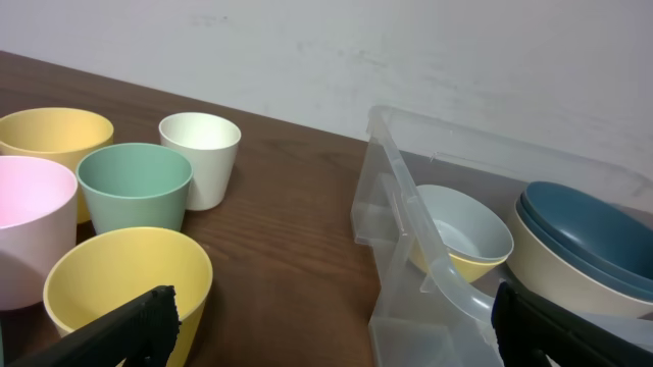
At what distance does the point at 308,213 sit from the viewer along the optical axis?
1.292 feet

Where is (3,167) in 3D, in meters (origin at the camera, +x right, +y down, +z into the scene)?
(-0.219, -0.011, 0.221)

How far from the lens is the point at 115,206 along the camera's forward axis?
0.729 ft

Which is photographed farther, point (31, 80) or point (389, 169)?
point (31, 80)

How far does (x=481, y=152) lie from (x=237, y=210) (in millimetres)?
286

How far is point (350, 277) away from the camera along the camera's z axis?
32.6cm

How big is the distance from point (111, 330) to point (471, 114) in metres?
0.617

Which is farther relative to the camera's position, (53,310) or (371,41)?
(371,41)

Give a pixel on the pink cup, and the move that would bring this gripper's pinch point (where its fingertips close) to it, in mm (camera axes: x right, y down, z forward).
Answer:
(31, 224), offset (-168, -11, 91)

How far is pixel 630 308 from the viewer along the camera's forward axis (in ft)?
0.986

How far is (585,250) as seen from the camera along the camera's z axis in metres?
0.299

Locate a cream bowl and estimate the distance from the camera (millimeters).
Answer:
(556, 269), 315 millimeters

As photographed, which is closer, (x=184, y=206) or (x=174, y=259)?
(x=174, y=259)

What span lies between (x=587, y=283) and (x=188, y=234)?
1.230ft

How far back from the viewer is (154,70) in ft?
1.882

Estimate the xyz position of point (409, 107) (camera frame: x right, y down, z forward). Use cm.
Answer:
(14.3, -13.6, 58.4)

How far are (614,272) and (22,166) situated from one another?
479mm

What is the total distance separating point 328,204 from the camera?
42.1 centimetres

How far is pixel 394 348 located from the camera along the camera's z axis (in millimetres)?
246
